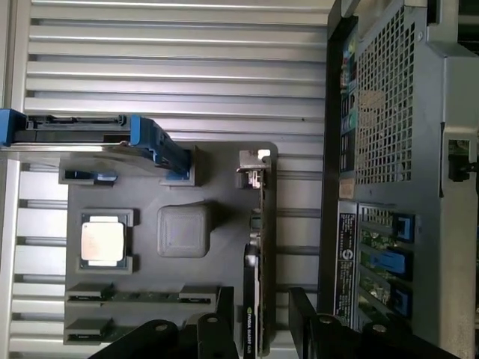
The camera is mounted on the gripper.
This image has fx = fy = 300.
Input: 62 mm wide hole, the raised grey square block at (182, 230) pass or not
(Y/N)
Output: Y
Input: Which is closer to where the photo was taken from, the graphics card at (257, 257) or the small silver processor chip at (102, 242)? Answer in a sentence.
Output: The nearer to the camera, of the graphics card at (257, 257) and the small silver processor chip at (102, 242), is the graphics card.
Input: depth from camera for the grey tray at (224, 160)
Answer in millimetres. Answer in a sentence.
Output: The estimated depth of the grey tray at (224, 160) from the camera is 304 mm.
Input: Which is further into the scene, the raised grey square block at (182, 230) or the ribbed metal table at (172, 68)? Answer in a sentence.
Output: Comparing how far the raised grey square block at (182, 230) and the ribbed metal table at (172, 68) are from the camera, the farther is the ribbed metal table.
